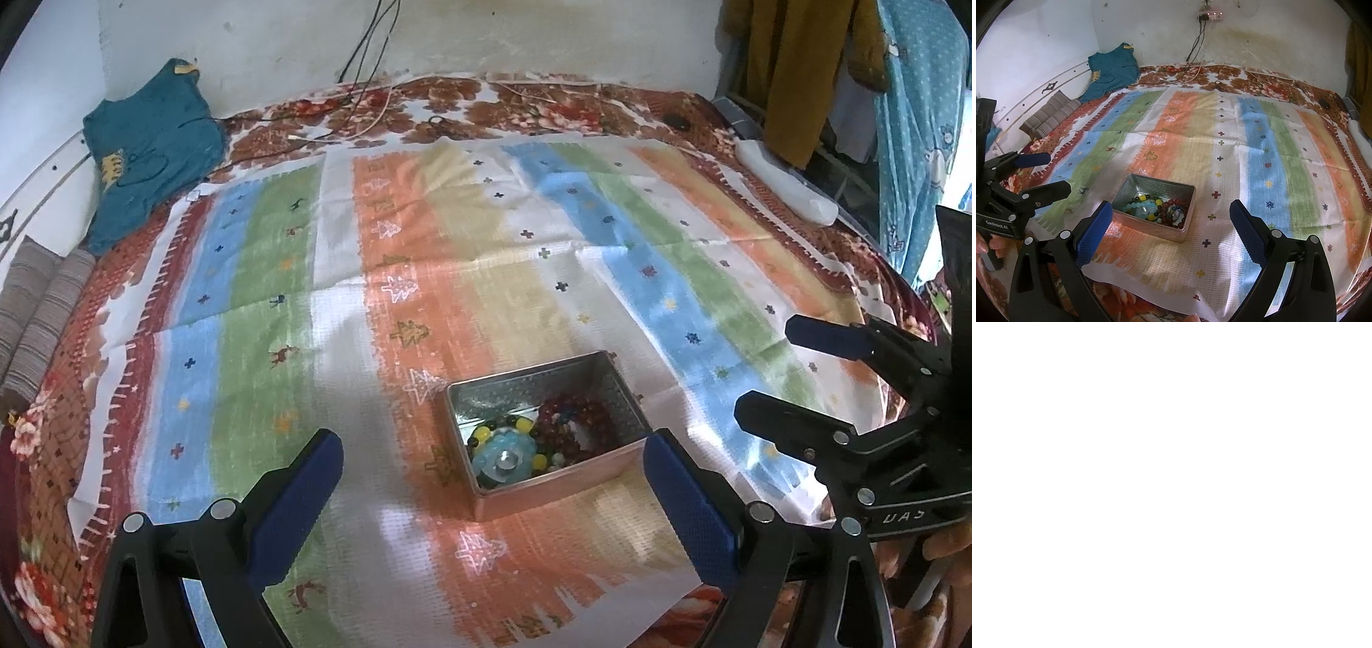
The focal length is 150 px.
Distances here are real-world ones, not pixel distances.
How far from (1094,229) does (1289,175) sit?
44.6 cm

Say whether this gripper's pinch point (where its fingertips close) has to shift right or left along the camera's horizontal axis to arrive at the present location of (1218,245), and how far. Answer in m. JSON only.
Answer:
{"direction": "right", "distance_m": 0.076}

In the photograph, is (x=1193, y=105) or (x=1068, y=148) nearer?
(x=1068, y=148)

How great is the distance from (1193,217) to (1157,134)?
292 mm

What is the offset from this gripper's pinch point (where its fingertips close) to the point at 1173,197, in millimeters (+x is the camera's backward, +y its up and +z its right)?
(-187, -38, -1)

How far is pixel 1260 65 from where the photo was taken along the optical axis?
2.500ft

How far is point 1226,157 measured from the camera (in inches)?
15.49

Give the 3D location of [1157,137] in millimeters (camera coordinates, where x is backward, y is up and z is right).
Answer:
(-479, 79, -53)

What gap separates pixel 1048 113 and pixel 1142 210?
0.845 m

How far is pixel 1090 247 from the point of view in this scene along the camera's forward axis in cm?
7.0

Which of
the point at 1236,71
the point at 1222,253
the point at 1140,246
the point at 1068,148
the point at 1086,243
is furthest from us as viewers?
the point at 1236,71

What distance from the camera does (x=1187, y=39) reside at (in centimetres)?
80.3

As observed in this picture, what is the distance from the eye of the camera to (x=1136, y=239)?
0.261 m

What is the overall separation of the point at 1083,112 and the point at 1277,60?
4.190 feet

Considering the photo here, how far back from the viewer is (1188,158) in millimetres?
411

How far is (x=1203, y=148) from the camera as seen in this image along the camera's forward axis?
430 millimetres

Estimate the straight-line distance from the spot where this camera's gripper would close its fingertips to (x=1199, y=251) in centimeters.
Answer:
16.6

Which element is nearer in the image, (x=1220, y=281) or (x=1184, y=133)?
(x=1220, y=281)

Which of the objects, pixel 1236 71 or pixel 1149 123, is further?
pixel 1236 71

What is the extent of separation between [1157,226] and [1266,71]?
44.49 inches

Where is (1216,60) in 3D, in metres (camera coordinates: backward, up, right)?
(-0.867, 0.707, 0.304)

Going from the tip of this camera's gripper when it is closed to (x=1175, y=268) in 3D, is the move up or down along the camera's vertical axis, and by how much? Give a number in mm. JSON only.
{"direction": "down", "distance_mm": 144}

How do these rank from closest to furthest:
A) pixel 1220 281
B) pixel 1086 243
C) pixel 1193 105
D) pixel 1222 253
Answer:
pixel 1086 243, pixel 1220 281, pixel 1222 253, pixel 1193 105

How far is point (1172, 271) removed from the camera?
208 millimetres

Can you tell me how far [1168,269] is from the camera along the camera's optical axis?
210 millimetres

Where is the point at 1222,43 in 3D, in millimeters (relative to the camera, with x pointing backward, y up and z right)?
(-751, 794, 332)

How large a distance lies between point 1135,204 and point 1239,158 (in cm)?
28.8
